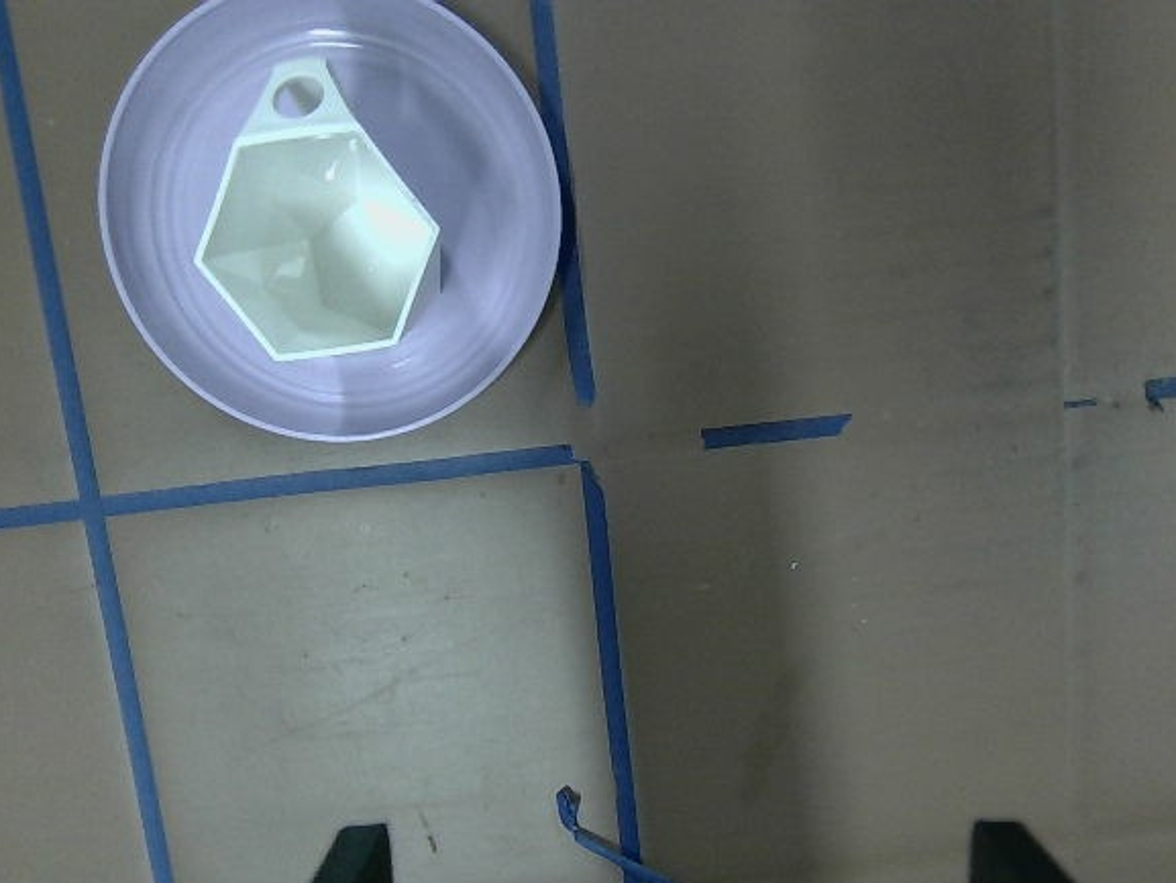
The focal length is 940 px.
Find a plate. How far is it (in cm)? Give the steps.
Location: (433, 92)
Endpoints: (100, 221), (559, 221)
Span in pixels = 559 - 100 = 459 px
Actual span ≈ 20.0 cm
Depth = focal length · actual span / span in pixels = 940 · 20.0 / 459 = 41.0 cm
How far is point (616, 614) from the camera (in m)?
0.475
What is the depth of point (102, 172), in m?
0.400
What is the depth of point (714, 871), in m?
0.501
